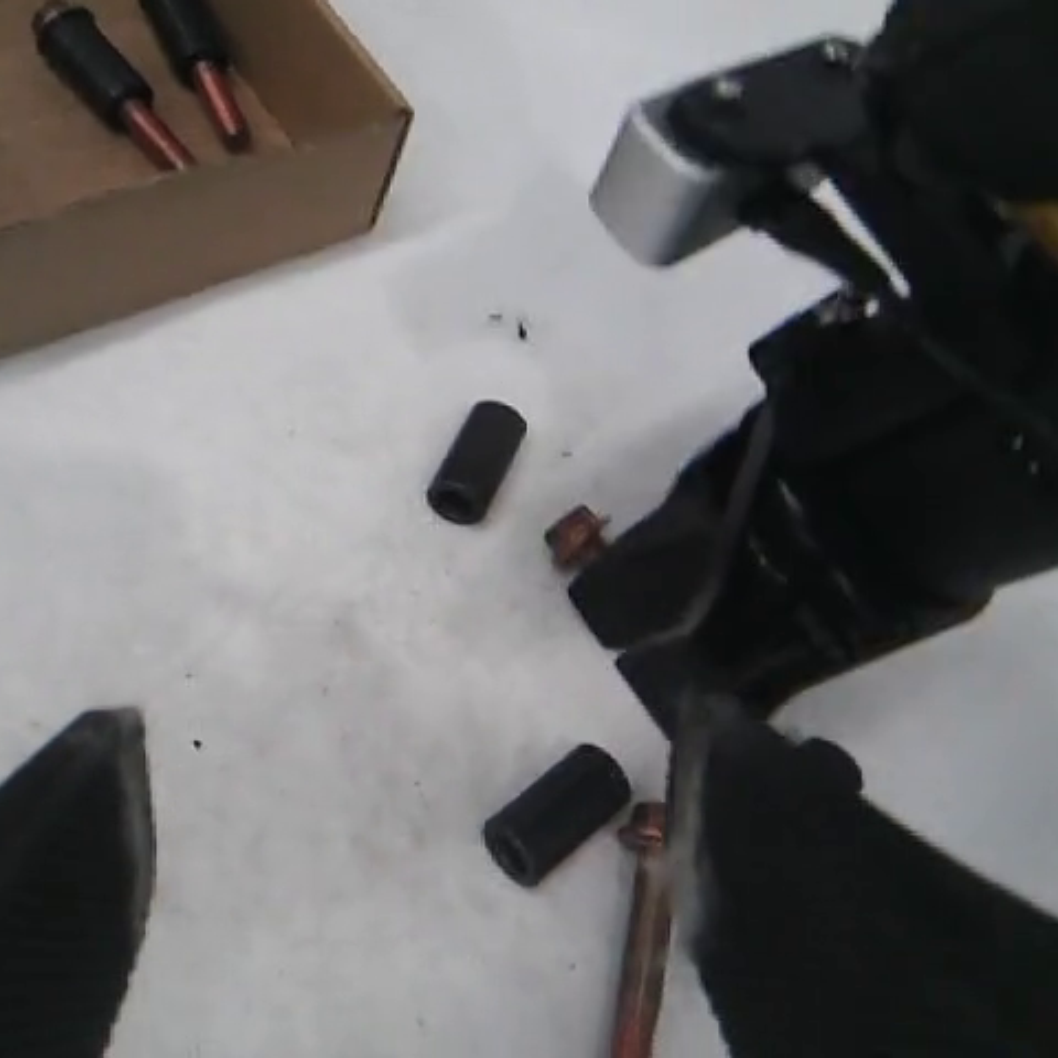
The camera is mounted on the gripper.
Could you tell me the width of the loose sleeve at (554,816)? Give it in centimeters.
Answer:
1.7 cm
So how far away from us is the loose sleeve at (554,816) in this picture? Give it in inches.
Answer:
9.6 in
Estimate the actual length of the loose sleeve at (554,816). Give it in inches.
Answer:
1.4 in
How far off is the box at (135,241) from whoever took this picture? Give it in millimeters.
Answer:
277 mm
